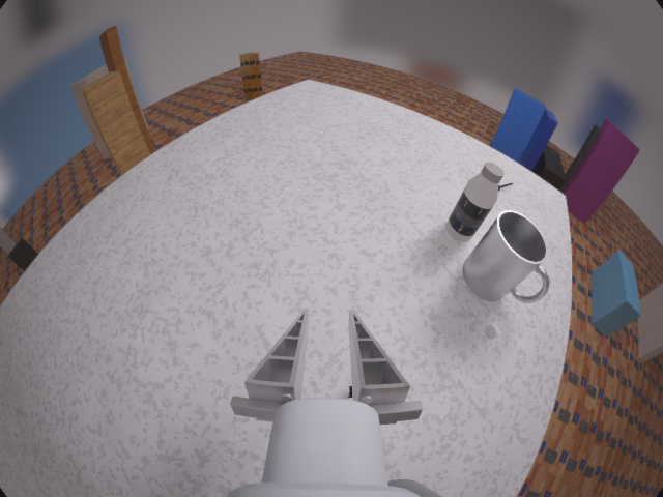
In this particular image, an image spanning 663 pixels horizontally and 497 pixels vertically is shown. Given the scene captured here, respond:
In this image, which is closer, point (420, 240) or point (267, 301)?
point (267, 301)

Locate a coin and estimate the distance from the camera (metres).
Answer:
(490, 331), 0.277 metres

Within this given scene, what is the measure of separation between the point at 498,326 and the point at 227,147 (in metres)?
0.597

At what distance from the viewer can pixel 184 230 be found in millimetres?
355

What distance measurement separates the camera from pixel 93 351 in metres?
0.225

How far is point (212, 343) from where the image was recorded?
10.26 inches

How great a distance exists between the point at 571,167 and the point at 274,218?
8.603 ft

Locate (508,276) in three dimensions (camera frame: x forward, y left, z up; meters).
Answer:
(0.255, -0.213, -0.034)

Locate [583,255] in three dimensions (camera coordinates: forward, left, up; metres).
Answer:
(1.458, -2.233, -0.060)

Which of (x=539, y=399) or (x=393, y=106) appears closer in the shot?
(x=539, y=399)

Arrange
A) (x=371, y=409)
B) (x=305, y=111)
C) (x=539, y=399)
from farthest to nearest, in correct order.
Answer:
(x=305, y=111), (x=539, y=399), (x=371, y=409)

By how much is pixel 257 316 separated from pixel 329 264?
0.375 feet

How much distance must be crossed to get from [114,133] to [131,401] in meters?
1.365

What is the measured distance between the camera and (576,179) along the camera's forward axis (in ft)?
5.092

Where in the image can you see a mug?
(502, 263)

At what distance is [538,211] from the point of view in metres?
0.429

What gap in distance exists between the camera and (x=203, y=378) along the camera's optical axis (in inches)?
9.25

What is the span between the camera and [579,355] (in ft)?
3.191

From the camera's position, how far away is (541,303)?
301 mm

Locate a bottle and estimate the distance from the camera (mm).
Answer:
[474, 203], 305 mm
